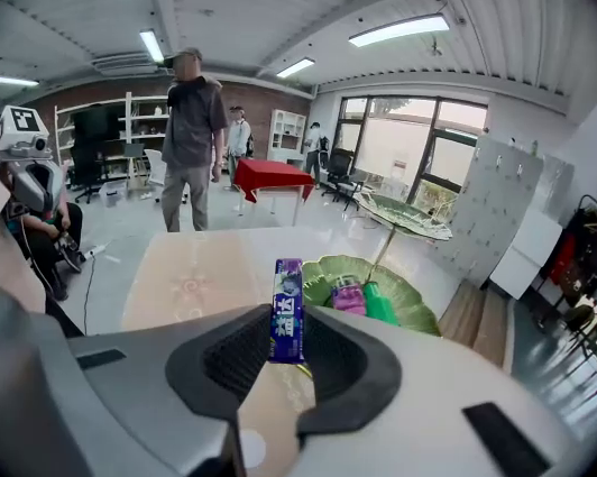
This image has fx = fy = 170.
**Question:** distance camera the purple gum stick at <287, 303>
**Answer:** ~0.12 meters

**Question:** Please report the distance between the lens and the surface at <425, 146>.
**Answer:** ~2.48 meters

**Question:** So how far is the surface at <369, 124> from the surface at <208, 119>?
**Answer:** ~3.90 meters

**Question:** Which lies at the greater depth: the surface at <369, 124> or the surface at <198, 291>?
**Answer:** the surface at <369, 124>

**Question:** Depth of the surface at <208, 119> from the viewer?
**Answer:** ~0.90 meters

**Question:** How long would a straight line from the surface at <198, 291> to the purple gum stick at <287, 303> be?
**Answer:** ~0.34 meters

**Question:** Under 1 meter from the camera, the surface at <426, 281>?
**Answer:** no

